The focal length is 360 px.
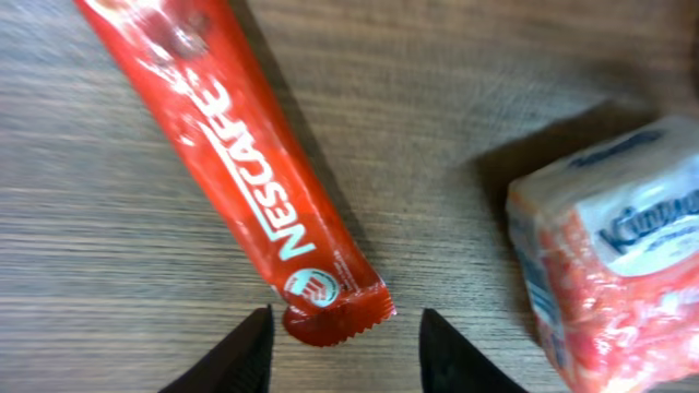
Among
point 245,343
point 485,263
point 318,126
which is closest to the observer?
point 245,343

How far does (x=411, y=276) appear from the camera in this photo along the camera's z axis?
11.4 centimetres

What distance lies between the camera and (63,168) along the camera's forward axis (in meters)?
0.091

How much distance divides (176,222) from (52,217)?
0.032 m

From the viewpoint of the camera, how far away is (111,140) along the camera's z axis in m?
0.090

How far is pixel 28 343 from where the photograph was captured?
10.7 cm

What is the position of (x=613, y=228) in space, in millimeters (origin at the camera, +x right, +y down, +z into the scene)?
(63, 8, 83)

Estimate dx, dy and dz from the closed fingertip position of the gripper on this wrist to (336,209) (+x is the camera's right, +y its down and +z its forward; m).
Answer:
(-0.002, -0.031, 0.008)

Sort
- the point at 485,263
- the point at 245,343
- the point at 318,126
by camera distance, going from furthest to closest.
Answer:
the point at 485,263
the point at 318,126
the point at 245,343

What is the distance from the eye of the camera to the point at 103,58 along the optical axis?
8.4cm

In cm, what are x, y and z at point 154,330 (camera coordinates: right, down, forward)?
(-6.0, 4.2, 11.0)

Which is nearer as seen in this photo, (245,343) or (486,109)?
(245,343)

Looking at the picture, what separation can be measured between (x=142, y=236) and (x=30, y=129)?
0.037 metres

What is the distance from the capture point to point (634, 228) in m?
0.083

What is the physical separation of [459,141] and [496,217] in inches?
1.12

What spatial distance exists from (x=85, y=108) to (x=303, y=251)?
0.212ft

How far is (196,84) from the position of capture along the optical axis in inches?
3.05

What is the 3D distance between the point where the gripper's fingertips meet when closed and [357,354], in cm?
3.4

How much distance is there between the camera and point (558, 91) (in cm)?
9.8

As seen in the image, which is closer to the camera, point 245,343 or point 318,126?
point 245,343

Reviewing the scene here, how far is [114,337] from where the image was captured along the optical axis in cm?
10.9

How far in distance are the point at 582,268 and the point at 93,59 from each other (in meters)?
0.129

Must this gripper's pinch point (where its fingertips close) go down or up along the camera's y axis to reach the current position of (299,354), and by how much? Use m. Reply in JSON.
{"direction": "down", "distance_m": 0.019}

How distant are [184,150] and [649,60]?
127 mm

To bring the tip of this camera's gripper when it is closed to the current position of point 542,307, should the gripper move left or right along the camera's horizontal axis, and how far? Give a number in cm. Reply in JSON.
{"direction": "right", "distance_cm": 6.2}

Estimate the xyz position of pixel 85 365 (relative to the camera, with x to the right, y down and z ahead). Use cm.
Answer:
(-8.3, 5.4, 11.2)
